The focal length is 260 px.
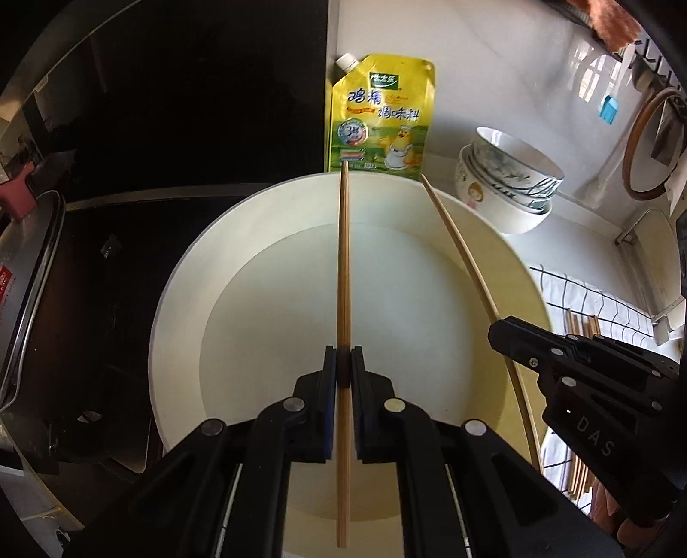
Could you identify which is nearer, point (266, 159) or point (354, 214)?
point (354, 214)

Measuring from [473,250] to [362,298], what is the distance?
114 mm

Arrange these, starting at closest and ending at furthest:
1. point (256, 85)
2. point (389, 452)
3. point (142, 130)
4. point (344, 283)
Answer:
point (389, 452) < point (344, 283) < point (256, 85) < point (142, 130)

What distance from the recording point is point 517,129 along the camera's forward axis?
26.0cm

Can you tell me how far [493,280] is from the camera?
0.703 ft

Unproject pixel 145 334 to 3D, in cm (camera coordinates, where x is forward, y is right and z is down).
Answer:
(20.7, -19.8, 4.6)

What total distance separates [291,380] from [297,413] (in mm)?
117

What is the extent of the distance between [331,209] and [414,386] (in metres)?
0.17

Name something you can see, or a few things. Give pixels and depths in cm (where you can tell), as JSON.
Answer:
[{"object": "wooden chopstick", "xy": [344, 266], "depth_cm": 14.5}, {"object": "large cream basin", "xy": [241, 241], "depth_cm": 21.1}, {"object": "yellow seasoning pouch", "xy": [382, 116], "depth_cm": 27.2}, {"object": "wire rack", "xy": [644, 241]}]

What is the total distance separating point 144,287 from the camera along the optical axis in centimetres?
23.2

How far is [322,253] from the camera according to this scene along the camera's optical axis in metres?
0.24

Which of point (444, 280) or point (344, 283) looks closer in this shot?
point (344, 283)

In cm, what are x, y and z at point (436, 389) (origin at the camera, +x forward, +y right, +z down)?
(18.6, 7.3, 8.0)

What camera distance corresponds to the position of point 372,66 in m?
0.22

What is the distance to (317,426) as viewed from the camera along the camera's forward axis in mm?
72

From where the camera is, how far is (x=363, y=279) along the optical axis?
0.23 metres

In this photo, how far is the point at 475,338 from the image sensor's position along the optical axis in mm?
209

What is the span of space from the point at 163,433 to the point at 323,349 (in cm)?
13.0
